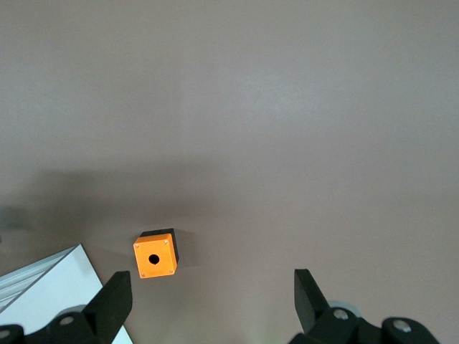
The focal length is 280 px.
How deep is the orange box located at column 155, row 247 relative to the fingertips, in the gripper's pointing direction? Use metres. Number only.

0.385

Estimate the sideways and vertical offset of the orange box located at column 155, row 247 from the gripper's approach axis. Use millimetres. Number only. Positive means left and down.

139, 136

